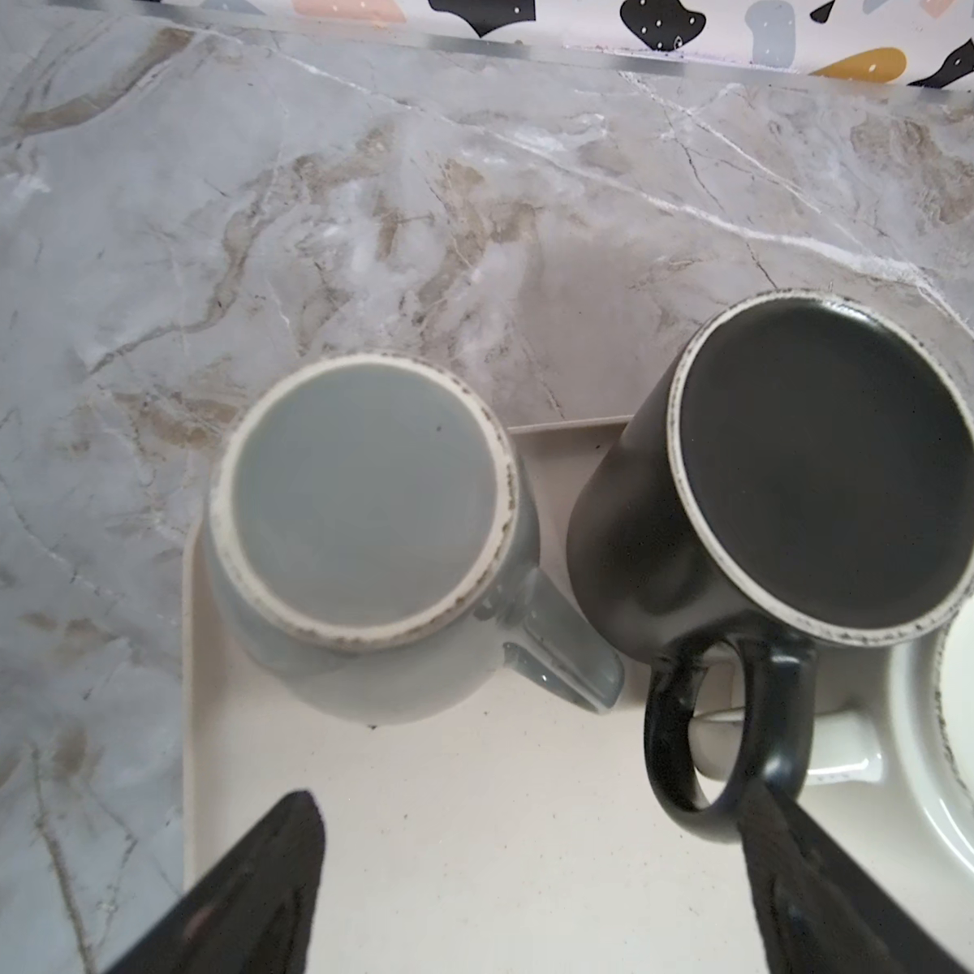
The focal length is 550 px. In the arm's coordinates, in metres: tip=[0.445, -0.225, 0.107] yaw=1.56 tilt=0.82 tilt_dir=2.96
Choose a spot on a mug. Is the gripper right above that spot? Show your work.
Mug: pixel (381, 586)
Where the gripper would land: (489, 767)
Error right in the image ~ -0.029 m
Error up in the image ~ 0.036 m
Image right, in the arm's axes = (cos(yaw), sin(yaw)) = (cos(1.56), sin(1.56)) = (0.011, 1.000)
Image up, in the arm's axes = (-sin(yaw), cos(yaw)) = (-1.000, 0.011)
Move = error right * image right + error up * image up = -0.029 * (0.011, 1.000) + 0.036 * (-1.000, 0.011) = (-0.036, -0.029) m
New position = tip + move = (0.445, -0.225) + (-0.036, -0.029) = (0.409, -0.254) m
Length of the move = sqrt((-0.036)**2 + (-0.029)**2) = 0.046 m
Lined up (within 0.02 m)? 0.046 >= 0.02, so no
